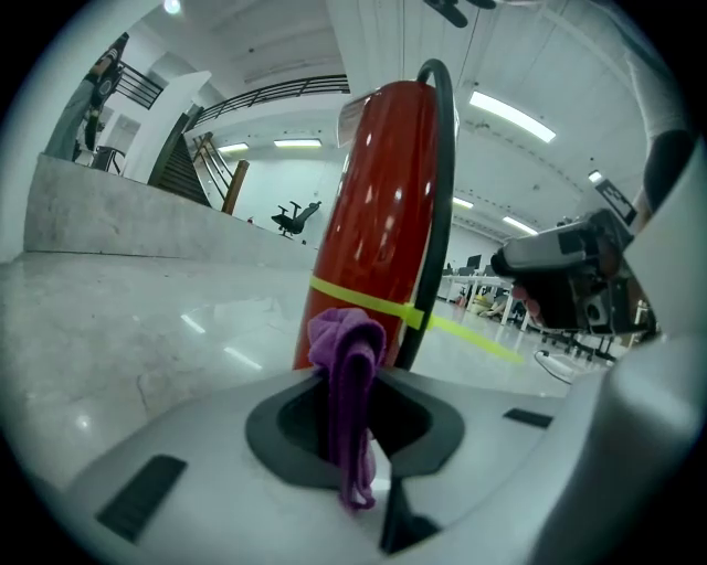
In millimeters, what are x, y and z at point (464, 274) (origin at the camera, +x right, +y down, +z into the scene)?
(2725, -180, 3576)

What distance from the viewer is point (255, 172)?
3.54 meters

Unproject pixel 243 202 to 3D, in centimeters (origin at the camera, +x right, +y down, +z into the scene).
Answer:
(-278.1, -204.6, 361.8)

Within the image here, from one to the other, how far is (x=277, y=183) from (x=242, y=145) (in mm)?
1464

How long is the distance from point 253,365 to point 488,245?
6.67 m

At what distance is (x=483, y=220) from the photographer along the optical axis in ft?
13.26

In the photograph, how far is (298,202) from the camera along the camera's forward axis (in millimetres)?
3371

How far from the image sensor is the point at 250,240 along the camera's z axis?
3.395 ft

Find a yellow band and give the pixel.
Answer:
(365, 304)

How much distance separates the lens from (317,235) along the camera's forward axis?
3.32m

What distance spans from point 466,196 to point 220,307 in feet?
16.47

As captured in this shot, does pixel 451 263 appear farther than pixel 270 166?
Yes

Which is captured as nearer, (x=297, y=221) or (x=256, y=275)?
(x=256, y=275)

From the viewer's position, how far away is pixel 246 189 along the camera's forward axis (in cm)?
359.3

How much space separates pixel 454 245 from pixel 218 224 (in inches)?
231.33

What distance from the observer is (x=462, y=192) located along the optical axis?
3457 millimetres

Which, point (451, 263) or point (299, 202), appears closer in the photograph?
point (299, 202)

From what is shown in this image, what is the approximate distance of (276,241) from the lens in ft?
4.32
